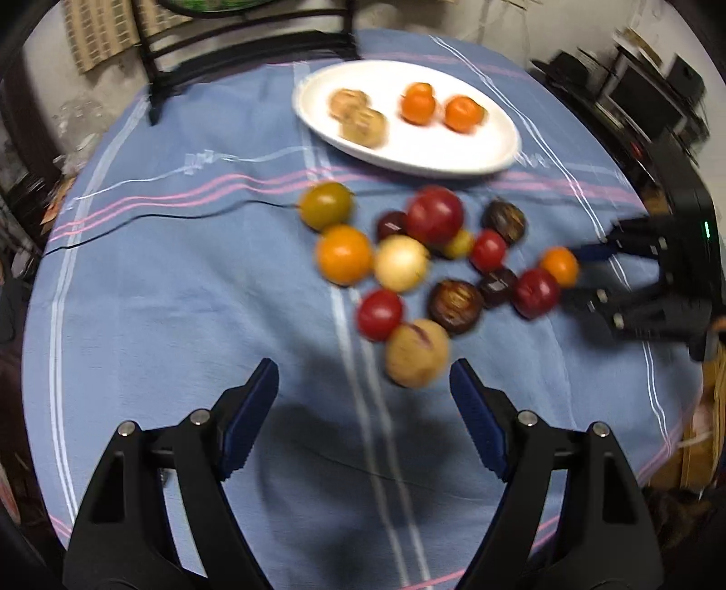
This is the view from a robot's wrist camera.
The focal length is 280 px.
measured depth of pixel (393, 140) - 257 mm.
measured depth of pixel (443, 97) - 305 mm.
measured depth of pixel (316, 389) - 162 mm.
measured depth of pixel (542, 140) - 295 mm.
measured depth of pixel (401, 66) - 306 mm.
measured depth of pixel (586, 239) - 231 mm.
